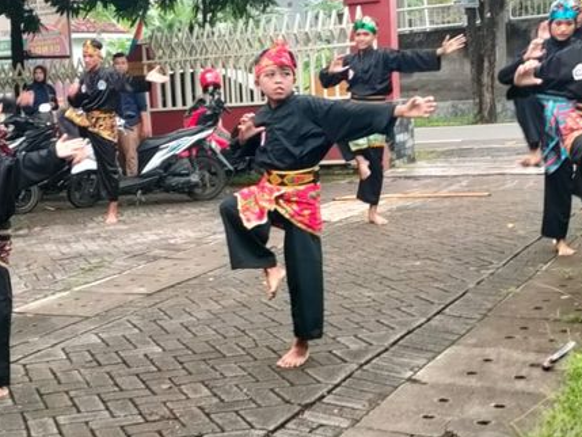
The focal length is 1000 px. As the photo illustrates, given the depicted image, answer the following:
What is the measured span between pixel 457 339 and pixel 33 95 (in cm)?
776

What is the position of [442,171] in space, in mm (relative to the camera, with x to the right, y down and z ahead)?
(1839, -581, 12572)

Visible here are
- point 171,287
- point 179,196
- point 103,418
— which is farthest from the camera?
point 179,196

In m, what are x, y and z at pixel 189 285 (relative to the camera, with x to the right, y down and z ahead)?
(-0.70, 0.46, 6.88)

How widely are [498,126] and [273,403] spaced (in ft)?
55.3

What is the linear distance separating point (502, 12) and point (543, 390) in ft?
61.0

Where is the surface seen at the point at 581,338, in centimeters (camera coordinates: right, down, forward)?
(144, 60, 530)

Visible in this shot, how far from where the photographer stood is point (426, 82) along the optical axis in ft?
77.0

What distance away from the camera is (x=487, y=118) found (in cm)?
2200

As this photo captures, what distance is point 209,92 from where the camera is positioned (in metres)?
11.9

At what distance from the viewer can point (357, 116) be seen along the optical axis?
5.05m

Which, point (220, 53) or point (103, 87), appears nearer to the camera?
point (103, 87)

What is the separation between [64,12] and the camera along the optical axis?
1318 centimetres

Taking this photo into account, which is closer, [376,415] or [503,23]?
[376,415]

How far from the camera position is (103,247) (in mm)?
8636

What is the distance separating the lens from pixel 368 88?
8.99 meters

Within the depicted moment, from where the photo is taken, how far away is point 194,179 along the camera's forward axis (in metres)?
11.2

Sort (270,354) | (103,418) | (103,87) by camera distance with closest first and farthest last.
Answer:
1. (103,418)
2. (270,354)
3. (103,87)

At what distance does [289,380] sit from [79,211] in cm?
690

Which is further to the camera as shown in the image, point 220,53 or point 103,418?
point 220,53

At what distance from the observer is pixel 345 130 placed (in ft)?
16.8

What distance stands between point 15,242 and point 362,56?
3633 millimetres

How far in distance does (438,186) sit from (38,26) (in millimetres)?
6281
